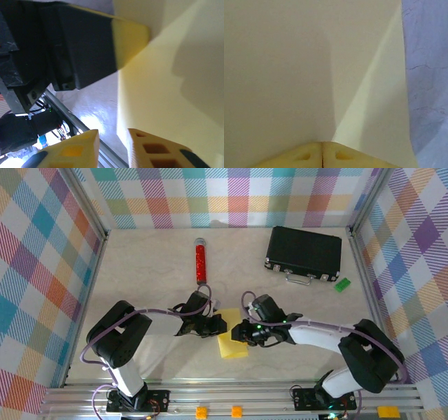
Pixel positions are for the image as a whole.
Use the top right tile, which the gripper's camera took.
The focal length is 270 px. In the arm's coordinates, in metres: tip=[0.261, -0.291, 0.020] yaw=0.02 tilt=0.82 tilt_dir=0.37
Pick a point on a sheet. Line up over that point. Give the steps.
Sheet: pixel (255, 12)
Going straight down, the gripper lands at: (316, 153)
Error right in the picture ≈ -0.022 m
Error up in the picture ≈ 0.049 m
Picture right, in the arm's axes = (cos(yaw), sin(yaw)) = (cos(0.02), sin(0.02)) = (1.000, 0.020)
Picture up, in the arm's axes = (-sin(yaw), cos(yaw)) = (-0.020, 1.000)
Move = error right × picture right + error up × picture up = -0.022 × (1.000, 0.020) + 0.049 × (-0.020, 1.000) = (-0.023, 0.049) m
New position = tip + move = (0.261, -0.291) + (-0.023, 0.049) = (0.238, -0.242) m
Distance to move = √((-0.023)² + 0.049²) = 0.054 m
Lined up already (within 0.02 m)? 0.054 ≥ 0.02, so no
